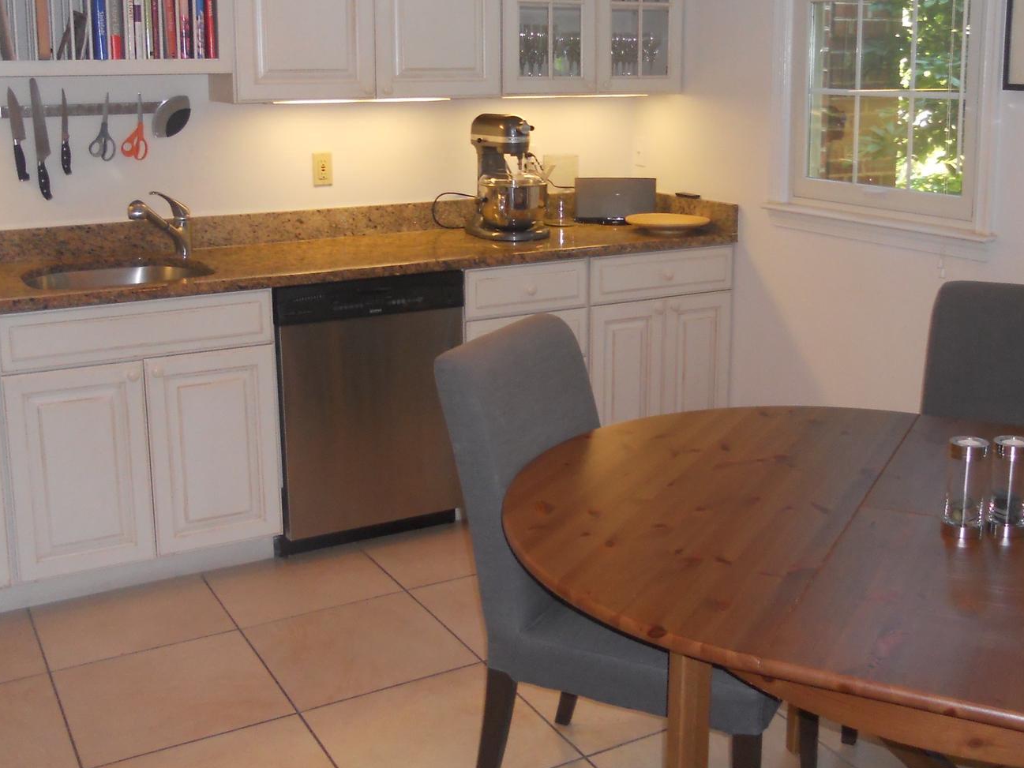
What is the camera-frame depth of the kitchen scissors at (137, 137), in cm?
398.5
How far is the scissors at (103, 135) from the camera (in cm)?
390.7
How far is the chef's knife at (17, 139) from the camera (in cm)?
379.7
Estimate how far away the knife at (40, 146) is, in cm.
383.0
